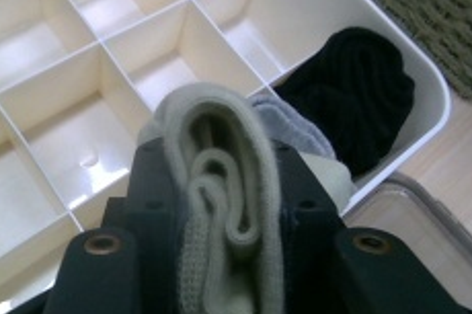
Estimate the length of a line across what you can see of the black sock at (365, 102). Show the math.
Real span ≈ 5.4 cm
Opposite edges: (321, 52), (396, 136)
Span in the image = sqrt((396 - 321)^2 + (136 - 52)^2) = 113 px
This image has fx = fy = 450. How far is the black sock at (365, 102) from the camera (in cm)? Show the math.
Depth = focal length * real span / span in the image = 450 * 5.4 / 113 = 21.5 cm
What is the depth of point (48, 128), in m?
0.24
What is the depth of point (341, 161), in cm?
20.4
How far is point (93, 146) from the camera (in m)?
0.24
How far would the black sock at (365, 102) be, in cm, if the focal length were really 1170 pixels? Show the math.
Depth = focal length * real span / span in the image = 1170 * 5.4 / 113 = 55.9 cm
